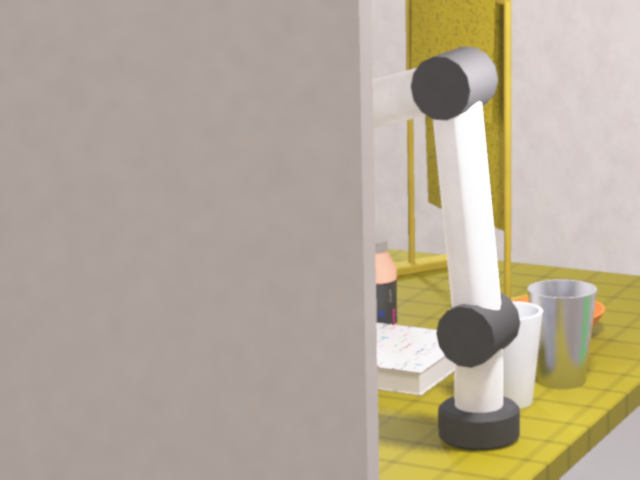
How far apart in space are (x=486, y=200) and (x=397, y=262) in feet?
2.300

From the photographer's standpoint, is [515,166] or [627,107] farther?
[515,166]

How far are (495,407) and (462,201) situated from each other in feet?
0.697

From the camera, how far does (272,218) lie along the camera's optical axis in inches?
58.18

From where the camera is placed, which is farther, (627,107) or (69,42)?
(627,107)

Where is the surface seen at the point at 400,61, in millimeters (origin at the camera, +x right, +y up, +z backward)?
(213, 473, -5127)

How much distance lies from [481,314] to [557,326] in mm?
212

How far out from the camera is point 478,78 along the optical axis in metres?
1.846

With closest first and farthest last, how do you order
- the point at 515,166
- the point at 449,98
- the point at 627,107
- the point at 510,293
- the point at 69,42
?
the point at 69,42
the point at 449,98
the point at 510,293
the point at 627,107
the point at 515,166

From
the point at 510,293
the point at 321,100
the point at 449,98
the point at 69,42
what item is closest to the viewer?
the point at 321,100

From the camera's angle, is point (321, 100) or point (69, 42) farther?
point (69, 42)

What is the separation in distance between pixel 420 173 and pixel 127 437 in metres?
3.598

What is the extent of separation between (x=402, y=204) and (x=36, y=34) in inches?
145.97

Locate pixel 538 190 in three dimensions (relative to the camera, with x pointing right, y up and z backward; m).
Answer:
(0.547, 0.124, -4.846)

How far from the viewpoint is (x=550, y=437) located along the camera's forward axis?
1.943m

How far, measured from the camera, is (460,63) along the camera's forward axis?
6.006ft

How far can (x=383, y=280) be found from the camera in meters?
2.263

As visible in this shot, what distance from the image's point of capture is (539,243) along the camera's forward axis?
4.876 m

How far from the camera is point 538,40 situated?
15.601 ft

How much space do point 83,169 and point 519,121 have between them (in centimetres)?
338.0

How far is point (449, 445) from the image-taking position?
6.325ft

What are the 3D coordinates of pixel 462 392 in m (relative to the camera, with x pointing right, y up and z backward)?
(0.141, -0.151, -1.919)

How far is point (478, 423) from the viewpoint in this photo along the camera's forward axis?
1901 millimetres
